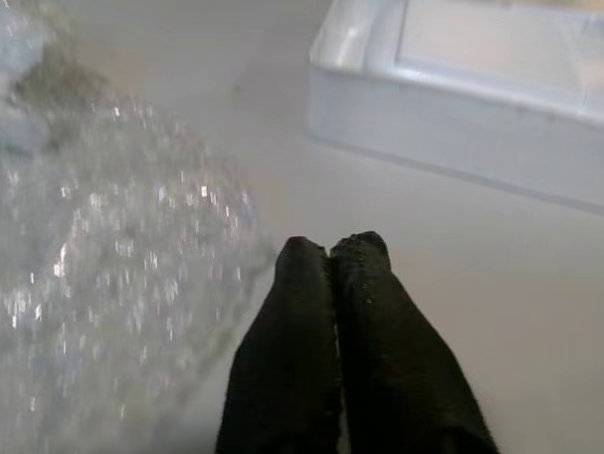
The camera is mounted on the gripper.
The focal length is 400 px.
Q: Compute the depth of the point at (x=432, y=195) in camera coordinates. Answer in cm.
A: 13.3 cm
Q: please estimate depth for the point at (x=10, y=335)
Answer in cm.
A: 8.1 cm
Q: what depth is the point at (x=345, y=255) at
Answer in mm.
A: 84 mm
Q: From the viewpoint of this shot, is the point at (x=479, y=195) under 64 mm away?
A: No
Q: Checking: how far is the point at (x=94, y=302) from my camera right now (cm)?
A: 8.8 cm
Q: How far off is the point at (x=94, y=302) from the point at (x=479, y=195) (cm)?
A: 11.7 cm
